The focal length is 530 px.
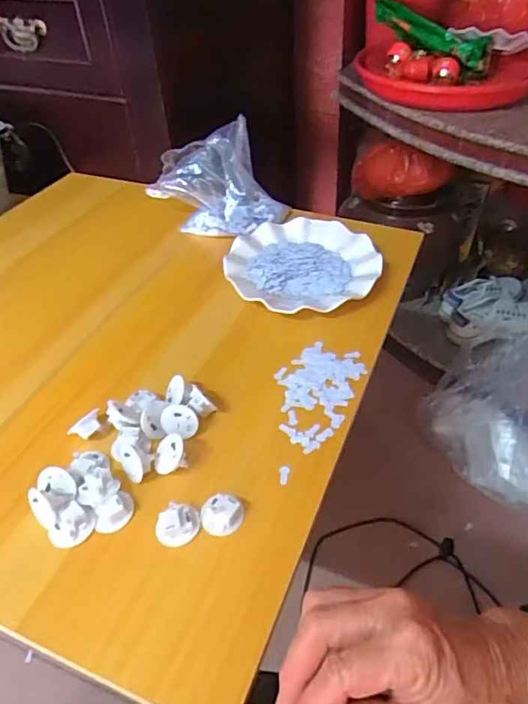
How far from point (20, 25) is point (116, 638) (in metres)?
0.811

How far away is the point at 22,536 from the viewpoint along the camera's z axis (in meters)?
0.421

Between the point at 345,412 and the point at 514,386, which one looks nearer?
the point at 345,412

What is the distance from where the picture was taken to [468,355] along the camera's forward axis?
3.890 feet

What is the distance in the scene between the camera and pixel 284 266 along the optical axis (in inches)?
24.91

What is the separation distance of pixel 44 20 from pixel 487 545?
1102mm

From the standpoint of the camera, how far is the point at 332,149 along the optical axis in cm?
133.6

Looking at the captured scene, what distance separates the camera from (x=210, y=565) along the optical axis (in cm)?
40.0

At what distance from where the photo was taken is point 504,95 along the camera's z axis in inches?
33.68

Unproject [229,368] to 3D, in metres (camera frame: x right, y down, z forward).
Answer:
(-0.034, 0.016, 0.540)

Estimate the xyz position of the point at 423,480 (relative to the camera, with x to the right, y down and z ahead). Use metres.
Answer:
(0.319, 0.253, 1.050)

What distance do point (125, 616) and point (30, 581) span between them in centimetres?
7.5

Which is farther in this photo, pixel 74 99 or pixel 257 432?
pixel 74 99

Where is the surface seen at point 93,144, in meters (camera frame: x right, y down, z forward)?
(-0.279, -0.343, 0.858)

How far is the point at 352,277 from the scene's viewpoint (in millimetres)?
619

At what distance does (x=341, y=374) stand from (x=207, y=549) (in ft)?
0.675

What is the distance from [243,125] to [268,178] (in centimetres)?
78.6

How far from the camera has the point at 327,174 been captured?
141.1 cm

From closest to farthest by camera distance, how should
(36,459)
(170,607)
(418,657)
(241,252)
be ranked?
(418,657) → (170,607) → (36,459) → (241,252)

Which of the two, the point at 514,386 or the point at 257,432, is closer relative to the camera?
the point at 257,432

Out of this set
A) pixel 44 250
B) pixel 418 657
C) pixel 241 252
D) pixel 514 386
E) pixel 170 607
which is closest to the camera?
pixel 418 657

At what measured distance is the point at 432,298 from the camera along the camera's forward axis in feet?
4.269

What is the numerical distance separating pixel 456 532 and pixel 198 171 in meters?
0.773
